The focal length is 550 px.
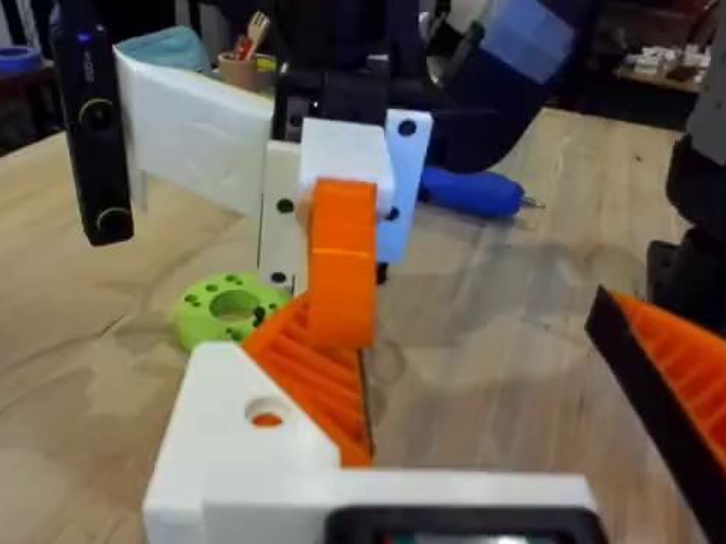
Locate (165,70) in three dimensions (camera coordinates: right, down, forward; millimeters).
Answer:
(-96, -98, 265)

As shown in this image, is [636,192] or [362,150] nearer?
[362,150]

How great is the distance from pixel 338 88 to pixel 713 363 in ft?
0.508

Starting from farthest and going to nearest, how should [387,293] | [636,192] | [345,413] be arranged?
[636,192] > [387,293] > [345,413]

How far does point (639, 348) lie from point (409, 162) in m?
0.114

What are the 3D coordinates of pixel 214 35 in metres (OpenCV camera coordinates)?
(-0.629, -0.997, 2.305)

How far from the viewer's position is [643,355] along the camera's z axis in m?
0.147

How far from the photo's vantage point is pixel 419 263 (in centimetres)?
51.1

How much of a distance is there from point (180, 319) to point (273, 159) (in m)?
0.206

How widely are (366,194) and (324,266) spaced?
31 millimetres

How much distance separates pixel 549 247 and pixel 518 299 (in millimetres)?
103

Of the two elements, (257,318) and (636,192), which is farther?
(636,192)

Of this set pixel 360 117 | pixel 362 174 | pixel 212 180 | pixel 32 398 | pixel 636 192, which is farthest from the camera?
pixel 636 192

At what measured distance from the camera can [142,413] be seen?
1.134ft

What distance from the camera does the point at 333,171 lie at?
0.176 m

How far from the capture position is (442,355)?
1.359 ft

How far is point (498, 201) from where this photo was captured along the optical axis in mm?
576

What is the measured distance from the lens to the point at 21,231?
1.644 feet

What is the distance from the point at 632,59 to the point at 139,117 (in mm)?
2110

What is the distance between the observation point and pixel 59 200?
55.4 cm

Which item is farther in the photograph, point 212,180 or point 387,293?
point 387,293

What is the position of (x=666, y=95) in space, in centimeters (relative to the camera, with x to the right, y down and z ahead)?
(103.5, -60.2, 194.0)

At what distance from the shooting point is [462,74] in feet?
1.050
